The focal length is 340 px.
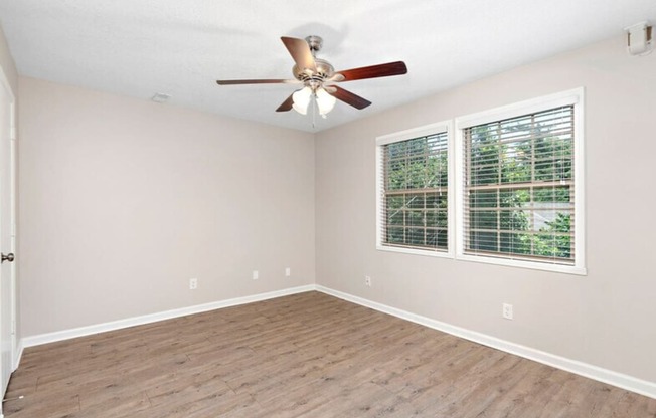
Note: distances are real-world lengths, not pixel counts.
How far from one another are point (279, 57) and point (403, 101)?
1.68 meters

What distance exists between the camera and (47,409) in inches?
86.4

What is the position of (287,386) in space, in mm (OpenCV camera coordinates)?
(-300, 1306, 2490)

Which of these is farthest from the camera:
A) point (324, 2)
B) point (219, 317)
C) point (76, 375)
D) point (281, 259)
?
point (281, 259)

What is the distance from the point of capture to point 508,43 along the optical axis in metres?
2.56

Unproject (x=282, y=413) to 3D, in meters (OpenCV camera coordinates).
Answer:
(-0.29, 1.30, 2.16)

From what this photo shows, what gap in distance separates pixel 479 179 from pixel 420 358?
5.89 feet

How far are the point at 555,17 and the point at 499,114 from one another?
0.97 metres

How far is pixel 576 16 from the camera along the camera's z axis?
87.0 inches

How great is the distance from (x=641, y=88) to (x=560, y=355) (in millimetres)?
2080

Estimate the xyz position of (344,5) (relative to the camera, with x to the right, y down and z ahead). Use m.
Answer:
(0.10, -1.25, 2.08)

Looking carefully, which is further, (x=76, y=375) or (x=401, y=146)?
(x=401, y=146)

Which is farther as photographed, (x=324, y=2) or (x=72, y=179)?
(x=72, y=179)

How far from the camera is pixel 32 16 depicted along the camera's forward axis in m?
2.21

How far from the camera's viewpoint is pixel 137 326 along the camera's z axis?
3.72 meters

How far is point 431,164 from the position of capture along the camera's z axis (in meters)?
3.81

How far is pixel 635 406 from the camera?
221 cm

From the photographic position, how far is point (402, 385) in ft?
8.20

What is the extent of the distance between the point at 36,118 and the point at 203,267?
2271mm

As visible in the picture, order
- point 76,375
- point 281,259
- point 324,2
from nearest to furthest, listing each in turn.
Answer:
point 324,2, point 76,375, point 281,259

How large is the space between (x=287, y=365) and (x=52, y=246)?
2.57 metres

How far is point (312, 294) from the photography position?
5.02 meters

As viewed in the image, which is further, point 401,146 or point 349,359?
point 401,146
